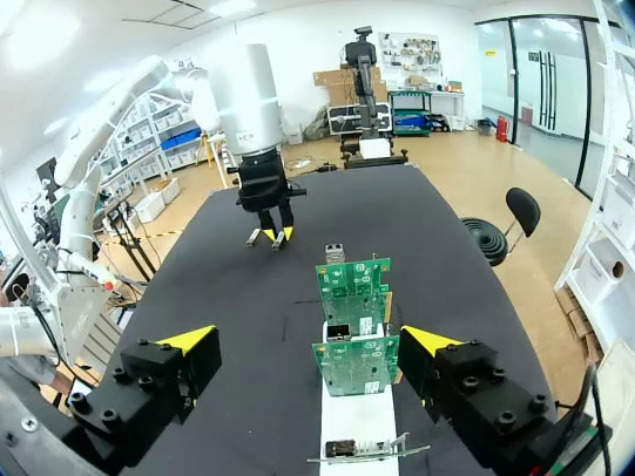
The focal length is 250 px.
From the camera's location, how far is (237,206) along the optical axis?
0.656 meters

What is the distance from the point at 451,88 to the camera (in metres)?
3.098

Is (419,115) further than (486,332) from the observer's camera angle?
Yes

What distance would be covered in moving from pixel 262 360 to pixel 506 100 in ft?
15.454

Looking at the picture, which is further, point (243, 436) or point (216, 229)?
point (216, 229)

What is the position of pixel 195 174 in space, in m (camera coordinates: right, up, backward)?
(-1.994, 1.058, -3.617)

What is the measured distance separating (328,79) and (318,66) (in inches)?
18.46

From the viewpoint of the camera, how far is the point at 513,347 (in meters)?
0.228

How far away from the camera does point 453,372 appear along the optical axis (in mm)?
59

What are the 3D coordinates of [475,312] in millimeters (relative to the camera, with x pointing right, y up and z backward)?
(227, -105, -290)

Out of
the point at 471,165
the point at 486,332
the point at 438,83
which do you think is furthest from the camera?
the point at 438,83

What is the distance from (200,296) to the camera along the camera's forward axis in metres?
0.406

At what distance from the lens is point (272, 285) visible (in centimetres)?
40.4

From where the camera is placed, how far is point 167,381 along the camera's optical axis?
0.183ft

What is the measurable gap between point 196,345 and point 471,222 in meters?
1.248

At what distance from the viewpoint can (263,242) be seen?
508 mm

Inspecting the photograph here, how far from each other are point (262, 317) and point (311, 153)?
2873mm

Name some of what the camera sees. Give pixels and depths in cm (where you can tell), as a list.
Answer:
- green port boards [356,364]: 16.7 cm
- white holder [358,437]
